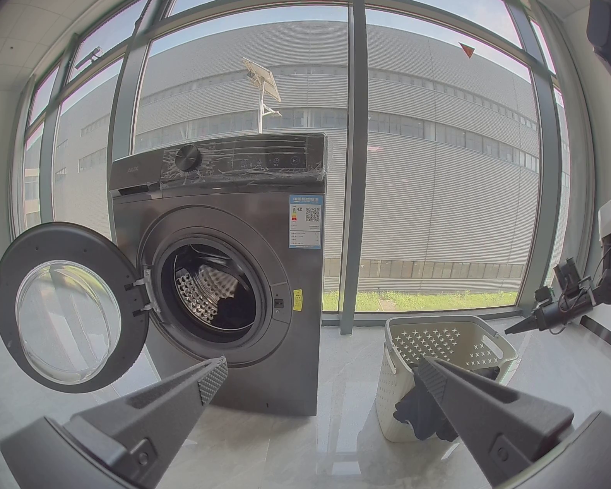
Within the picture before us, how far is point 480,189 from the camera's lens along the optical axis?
0.944 meters

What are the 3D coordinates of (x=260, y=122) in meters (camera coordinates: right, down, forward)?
(-0.238, -0.628, 0.950)

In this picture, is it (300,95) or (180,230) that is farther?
(300,95)

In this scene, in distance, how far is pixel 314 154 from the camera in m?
0.378

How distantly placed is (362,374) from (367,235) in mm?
694

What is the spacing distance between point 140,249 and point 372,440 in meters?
0.900

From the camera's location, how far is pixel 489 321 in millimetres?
1019

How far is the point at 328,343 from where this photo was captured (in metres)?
0.972

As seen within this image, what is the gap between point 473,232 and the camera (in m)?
1.006

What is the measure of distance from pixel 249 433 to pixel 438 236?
129.4cm

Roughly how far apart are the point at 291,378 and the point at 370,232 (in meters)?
0.811

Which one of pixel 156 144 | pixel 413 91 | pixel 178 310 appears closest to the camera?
pixel 178 310

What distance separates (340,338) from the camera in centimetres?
100.8

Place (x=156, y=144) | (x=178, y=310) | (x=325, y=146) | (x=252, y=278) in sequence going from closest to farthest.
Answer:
(x=325, y=146) → (x=252, y=278) → (x=178, y=310) → (x=156, y=144)

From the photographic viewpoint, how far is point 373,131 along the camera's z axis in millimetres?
930

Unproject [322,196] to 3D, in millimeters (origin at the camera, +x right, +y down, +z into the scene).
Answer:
(34, -97, 399)

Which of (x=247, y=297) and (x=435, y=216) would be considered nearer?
(x=247, y=297)

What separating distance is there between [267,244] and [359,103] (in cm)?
81.4

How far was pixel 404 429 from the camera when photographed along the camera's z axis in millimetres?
400

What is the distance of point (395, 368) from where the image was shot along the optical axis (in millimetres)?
431

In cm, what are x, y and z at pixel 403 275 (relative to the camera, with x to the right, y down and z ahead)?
(57.2, 17.7, 109.4)

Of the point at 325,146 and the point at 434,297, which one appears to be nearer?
the point at 325,146
